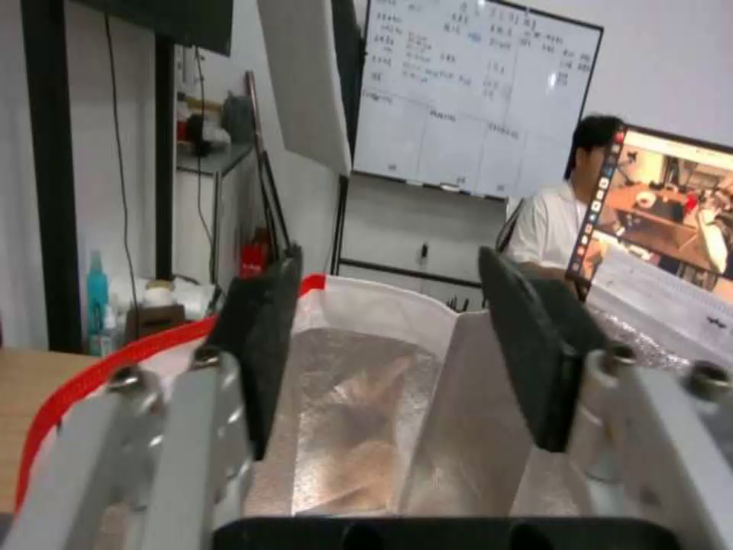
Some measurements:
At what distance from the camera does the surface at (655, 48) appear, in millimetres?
2569 millimetres
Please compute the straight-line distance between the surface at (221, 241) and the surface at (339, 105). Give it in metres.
0.80 metres
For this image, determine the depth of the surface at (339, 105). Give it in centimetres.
142 centimetres
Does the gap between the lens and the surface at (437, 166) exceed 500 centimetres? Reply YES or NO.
NO
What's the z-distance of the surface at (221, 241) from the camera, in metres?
1.80 metres
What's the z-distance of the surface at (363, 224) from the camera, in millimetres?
2779 millimetres
